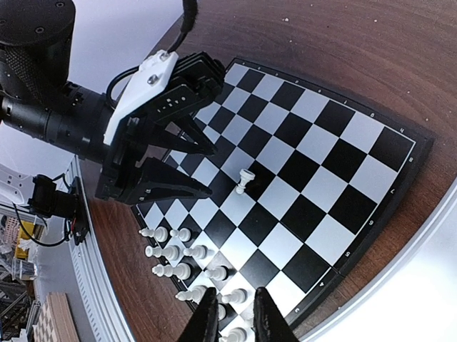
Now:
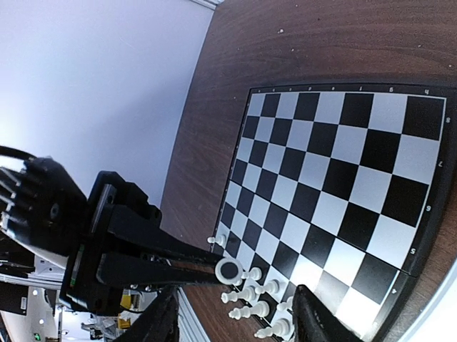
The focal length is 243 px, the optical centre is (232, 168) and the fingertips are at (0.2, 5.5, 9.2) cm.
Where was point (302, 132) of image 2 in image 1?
[274, 116]
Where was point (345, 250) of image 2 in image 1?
[285, 236]
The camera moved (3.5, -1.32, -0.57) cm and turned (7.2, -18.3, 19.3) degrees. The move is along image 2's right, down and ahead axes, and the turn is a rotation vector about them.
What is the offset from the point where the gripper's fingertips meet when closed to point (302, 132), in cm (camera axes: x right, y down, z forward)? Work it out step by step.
In image 1: (274, 116)
Lens distortion: small
With the camera's turn undone = (274, 116) rotated by (-7.2, 18.3, -19.3) degrees = (341, 118)
Parallax in x = 341 - 302 = 39 px
Pixels from centre = 341 - 232 = 109 px
Depth = (focal length · move right - pixels from centre · move ahead) / parallax = (243 · 3.5 - 109 · (-0.57)) / 39 = (850.5 - (-62.13)) / 39 = 912.63 / 39 = 23.4 cm
Right of the camera ≈ 7.0 cm
Down from the camera ≈ -3.7 cm
Offset = (right, down, depth) - fingertips = (7.0, -3.7, 23.4) - (0.2, 5.5, 9.2) = (6.8, -9.2, 14.2) cm
Between the fingers? no
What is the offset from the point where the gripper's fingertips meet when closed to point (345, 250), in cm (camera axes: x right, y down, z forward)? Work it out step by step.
In image 1: (285, 236)
Lens distortion: too large to triangulate
Estimated depth ≈ 17.8 cm
Right of the camera ≈ 9.4 cm
Down from the camera ≈ 6.8 cm
Offset = (right, down, depth) - fingertips = (9.4, 6.8, 17.8) - (0.2, 5.5, 9.2) = (9.2, 1.3, 8.6) cm
Between the fingers? no
